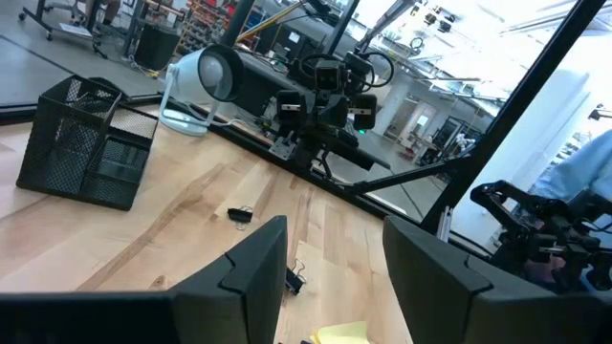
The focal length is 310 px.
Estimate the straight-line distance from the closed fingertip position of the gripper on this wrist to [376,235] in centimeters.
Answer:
56.6

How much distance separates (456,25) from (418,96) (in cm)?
105.7

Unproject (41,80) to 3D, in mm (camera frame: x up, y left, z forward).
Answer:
(710, 2012, 2307)

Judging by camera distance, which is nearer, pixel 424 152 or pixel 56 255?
pixel 56 255

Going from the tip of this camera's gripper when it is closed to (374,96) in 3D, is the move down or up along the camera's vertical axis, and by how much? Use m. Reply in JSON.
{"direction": "up", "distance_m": 0.165}

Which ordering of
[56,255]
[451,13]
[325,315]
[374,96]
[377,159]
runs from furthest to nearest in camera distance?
1. [451,13]
2. [377,159]
3. [374,96]
4. [325,315]
5. [56,255]

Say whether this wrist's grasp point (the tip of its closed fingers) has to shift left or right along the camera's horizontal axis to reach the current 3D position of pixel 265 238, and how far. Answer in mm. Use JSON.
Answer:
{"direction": "left", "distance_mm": 22}

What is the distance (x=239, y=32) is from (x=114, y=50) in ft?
11.535

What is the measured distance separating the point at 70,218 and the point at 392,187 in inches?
27.30

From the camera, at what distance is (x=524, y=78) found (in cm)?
65.2

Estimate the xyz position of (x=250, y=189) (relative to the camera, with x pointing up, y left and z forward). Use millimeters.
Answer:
(-26, 105, 553)

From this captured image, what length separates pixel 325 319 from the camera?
35.5 centimetres

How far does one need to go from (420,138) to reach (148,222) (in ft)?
14.072

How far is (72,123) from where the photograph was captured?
32.8 cm

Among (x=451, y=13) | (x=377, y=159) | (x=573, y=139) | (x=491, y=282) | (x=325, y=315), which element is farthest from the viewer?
(x=451, y=13)

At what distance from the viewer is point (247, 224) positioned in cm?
45.2

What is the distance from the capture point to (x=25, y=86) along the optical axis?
213.3 cm

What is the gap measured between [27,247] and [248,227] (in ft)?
0.790

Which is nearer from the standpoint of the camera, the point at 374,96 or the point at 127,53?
the point at 374,96

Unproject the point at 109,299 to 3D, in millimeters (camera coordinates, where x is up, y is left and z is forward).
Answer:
(-14, 22, 34)

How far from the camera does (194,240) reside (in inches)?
14.19

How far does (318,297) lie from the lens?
38.4cm

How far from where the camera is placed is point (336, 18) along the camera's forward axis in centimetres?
127.4

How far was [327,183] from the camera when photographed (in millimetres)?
753

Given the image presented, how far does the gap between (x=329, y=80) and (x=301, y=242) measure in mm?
306

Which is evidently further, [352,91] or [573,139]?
[573,139]

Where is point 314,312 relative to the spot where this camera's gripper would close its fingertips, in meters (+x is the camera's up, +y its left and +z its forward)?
(-0.140, 0.004, 0.245)
